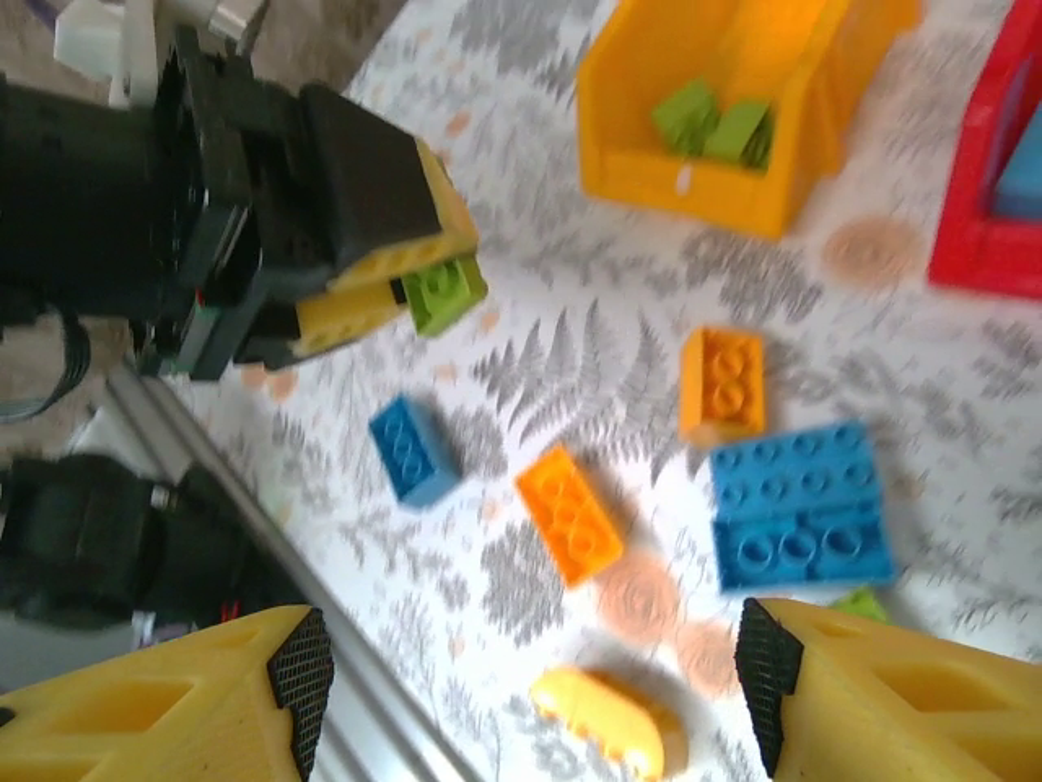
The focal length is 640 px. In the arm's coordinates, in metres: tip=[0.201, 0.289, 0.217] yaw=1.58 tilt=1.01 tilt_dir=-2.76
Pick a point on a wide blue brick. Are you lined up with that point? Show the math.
Wide blue brick: at (798, 502)
Where the gripper would land if lowered straight down: (784, 678)
Error right in the picture ≈ 0.021 m
Error up in the picture ≈ 0.063 m
Picture right, in the arm's axes = (cos(yaw), sin(yaw)) = (cos(1.58), sin(1.58)) = (-0.009, 1.000)
Picture up, in the arm's axes = (-sin(yaw), cos(yaw)) = (-1.000, -0.009)
Move = error right * picture right + error up * picture up = 0.021 * (-0.009, 1.000) + 0.063 * (-1.000, -0.009) = (-0.063, 0.020) m
New position = tip + move = (0.201, 0.289) + (-0.063, 0.020) = (0.138, 0.309) m
Distance to move = sqrt((-0.063)^2 + 0.020^2) = 0.066 m
Lined up (within 0.02 m)? 0.066 >= 0.02, so no
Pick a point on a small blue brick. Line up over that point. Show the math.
Small blue brick: at (411, 450)
Where the gripper would land if lowered straight down: (784, 678)
Error right in the picture ≈ -0.180 m
Error up in the picture ≈ 0.127 m
Picture right, in the arm's axes = (cos(yaw), sin(yaw)) = (cos(1.58), sin(1.58)) = (-0.009, 1.000)
Picture up, in the arm's axes = (-sin(yaw), cos(yaw)) = (-1.000, -0.009)
Move = error right * picture right + error up * picture up = -0.180 * (-0.009, 1.000) + 0.127 * (-1.000, -0.009) = (-0.125, -0.181) m
New position = tip + move = (0.201, 0.289) + (-0.125, -0.181) = (0.076, 0.108) m
Distance to move = sqrt((-0.125)^2 + (-0.181)^2) = 0.220 m
Lined up to begin with (within 0.02 m)? 0.220 >= 0.02, so no
